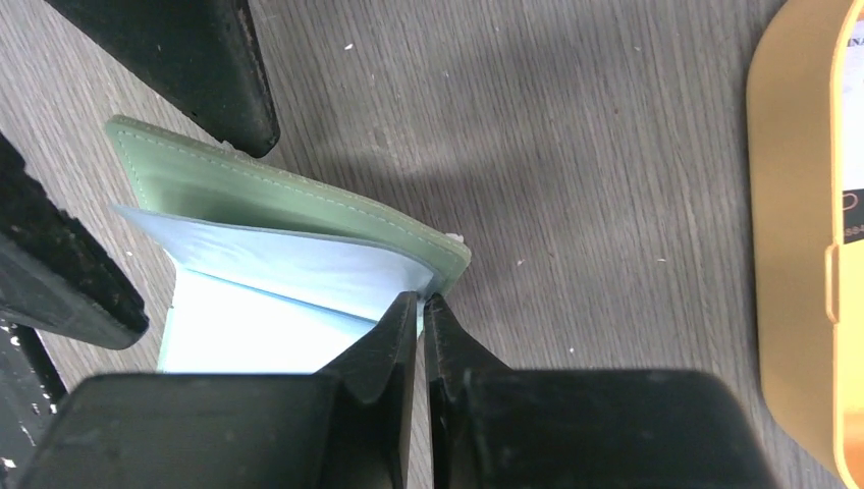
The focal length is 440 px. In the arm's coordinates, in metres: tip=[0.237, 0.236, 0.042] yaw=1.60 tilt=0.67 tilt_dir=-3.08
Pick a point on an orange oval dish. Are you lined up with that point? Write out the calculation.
Orange oval dish: at (808, 231)
Going straight down, the gripper lands at: (420, 279)
Gap right in the image ≈ 0.121 m
Gap up in the image ≈ 0.025 m
Image right, in the arm's axes = (cos(yaw), sin(yaw)) = (cos(1.60), sin(1.60)) = (-0.029, 1.000)
Image up, in the arm's axes = (-sin(yaw), cos(yaw)) = (-1.000, -0.029)
Move = gap right × image right + gap up × image up = 0.121 × (-0.029, 1.000) + 0.025 × (-1.000, -0.029) = (-0.029, 0.120) m
Goal = tip + move = (0.237, 0.236) + (-0.029, 0.120) = (0.208, 0.356) m
Distance to move = √((-0.029)² + 0.120²) = 0.123 m
Lined up (within 0.02 m)? 0.123 ≥ 0.02, so no
